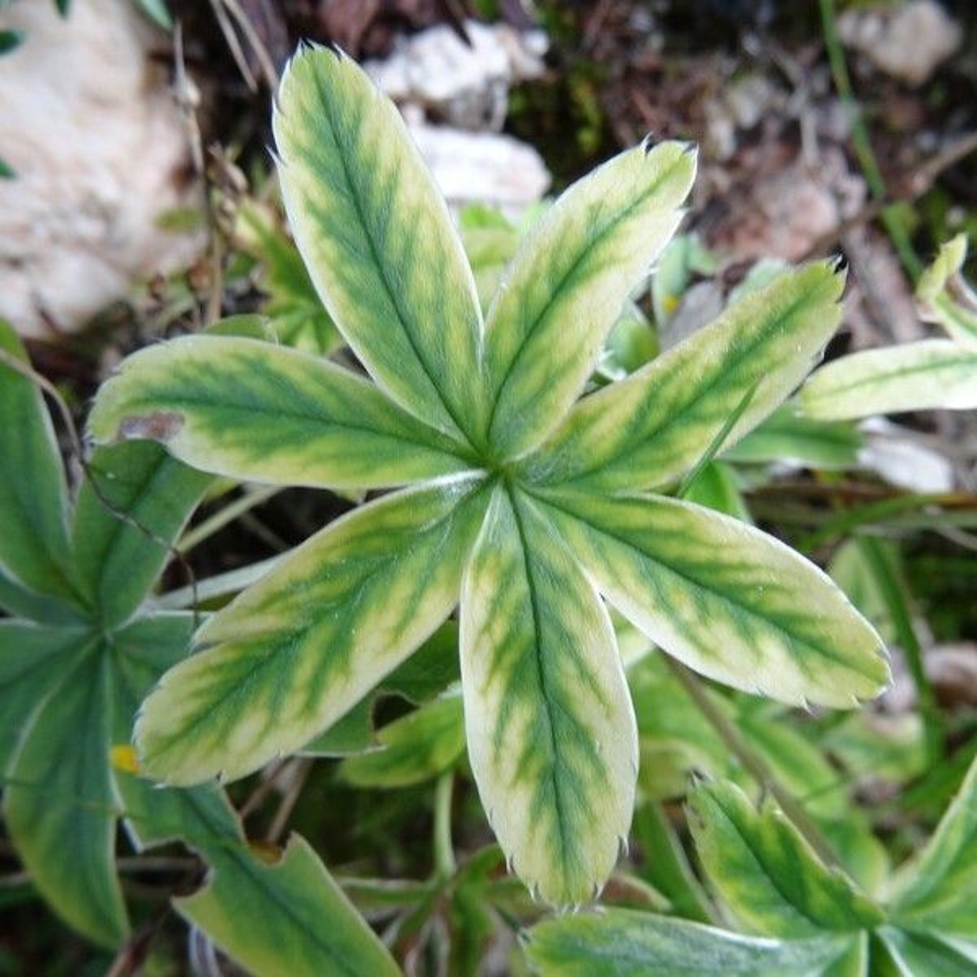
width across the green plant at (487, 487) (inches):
1.9
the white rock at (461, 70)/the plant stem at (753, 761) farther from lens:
white rock
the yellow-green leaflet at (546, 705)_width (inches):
0.4
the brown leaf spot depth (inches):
4.0
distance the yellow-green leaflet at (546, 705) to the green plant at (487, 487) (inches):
0.5
